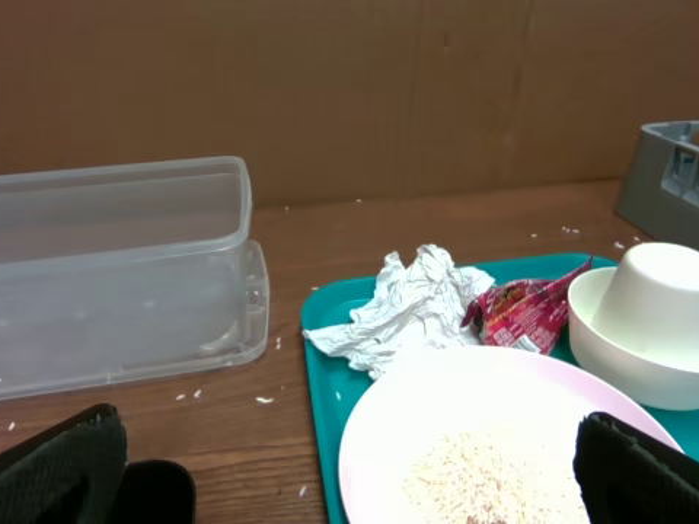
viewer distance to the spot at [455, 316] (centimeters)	35.1
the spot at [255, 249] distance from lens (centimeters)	50.6
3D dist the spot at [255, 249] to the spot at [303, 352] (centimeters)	17.1
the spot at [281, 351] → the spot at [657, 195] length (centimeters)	43.3
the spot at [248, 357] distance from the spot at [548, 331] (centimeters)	23.2
